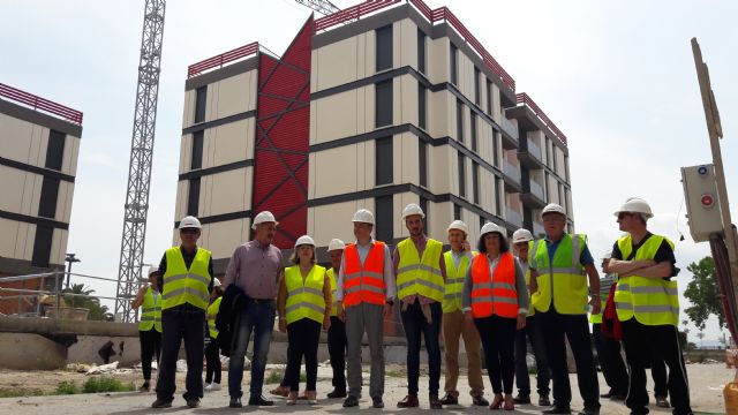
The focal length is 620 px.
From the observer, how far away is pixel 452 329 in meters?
6.61

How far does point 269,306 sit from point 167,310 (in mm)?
982

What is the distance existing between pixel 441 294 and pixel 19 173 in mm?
34569

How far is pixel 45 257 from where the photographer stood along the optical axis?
3494 cm

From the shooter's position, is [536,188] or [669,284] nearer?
[669,284]

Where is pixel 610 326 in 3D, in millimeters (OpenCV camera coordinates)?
(2070, 1023, 5328)

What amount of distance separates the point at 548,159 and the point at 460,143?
15.6 metres

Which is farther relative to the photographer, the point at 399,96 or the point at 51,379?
the point at 399,96

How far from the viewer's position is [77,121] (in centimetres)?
3744

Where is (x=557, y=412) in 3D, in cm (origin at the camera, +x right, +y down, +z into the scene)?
(164, 178, 542)

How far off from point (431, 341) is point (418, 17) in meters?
26.1

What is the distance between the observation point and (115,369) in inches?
479

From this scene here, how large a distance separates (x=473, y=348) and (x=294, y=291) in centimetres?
198

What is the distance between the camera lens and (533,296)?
5.73 m

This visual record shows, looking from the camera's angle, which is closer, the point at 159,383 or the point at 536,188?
the point at 159,383

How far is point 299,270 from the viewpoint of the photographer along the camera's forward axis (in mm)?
6754

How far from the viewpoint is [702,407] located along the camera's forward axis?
21.1ft

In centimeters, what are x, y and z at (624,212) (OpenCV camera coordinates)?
(205, 4, 499)

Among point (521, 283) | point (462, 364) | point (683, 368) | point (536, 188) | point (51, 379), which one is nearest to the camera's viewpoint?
point (683, 368)

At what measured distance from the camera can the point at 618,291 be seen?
498 centimetres

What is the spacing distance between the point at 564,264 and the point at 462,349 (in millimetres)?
13542

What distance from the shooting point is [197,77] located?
36562 millimetres

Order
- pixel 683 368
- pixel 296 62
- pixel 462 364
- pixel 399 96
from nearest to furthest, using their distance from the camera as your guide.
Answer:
1. pixel 683 368
2. pixel 462 364
3. pixel 399 96
4. pixel 296 62
